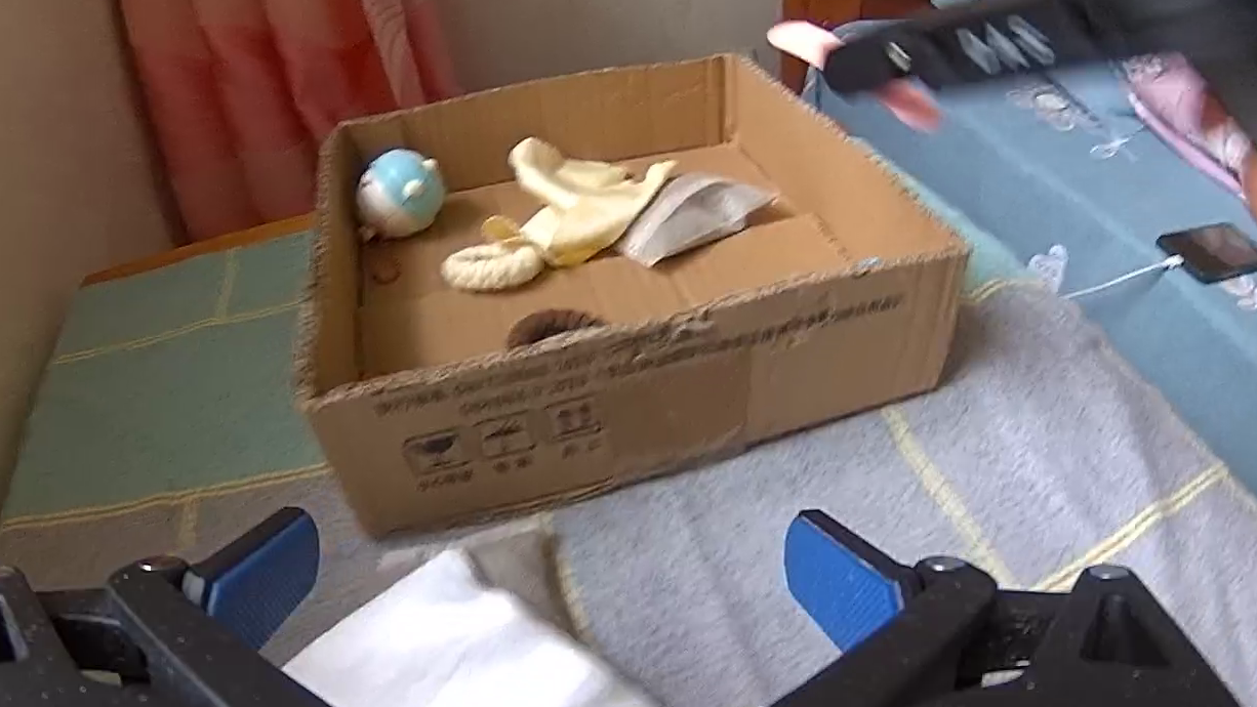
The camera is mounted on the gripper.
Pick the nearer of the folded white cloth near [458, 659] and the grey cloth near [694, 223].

the folded white cloth

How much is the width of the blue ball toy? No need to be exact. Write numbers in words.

forty-eight millimetres

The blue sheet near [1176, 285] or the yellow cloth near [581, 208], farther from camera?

the blue sheet

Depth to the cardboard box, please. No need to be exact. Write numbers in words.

two hundred sixty-six millimetres

